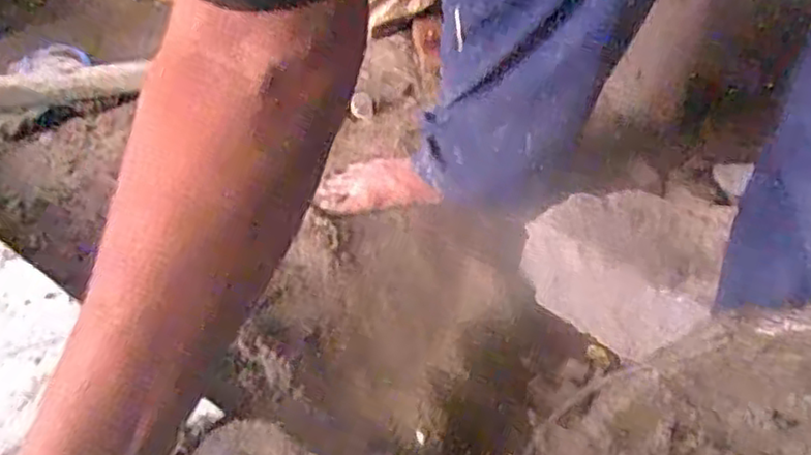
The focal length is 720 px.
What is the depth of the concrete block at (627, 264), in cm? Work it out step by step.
Edges: (521, 268), (721, 268)
True size ≈ 19.6 cm
Size in the image = 721 − 521 = 200 px
Distance = focal length × true size / size in the image = 720 × 19.6 / 200 = 70.6 cm
